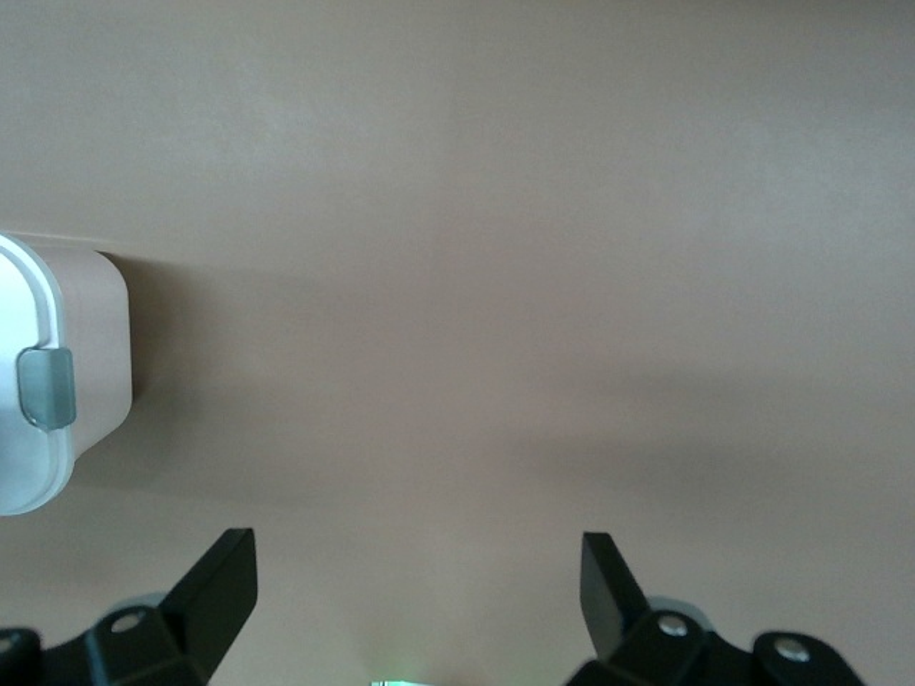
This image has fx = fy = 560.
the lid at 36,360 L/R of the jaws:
left
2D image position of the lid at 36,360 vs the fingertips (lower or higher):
higher
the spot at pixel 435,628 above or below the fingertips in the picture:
below
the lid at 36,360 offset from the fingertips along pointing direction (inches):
10.3
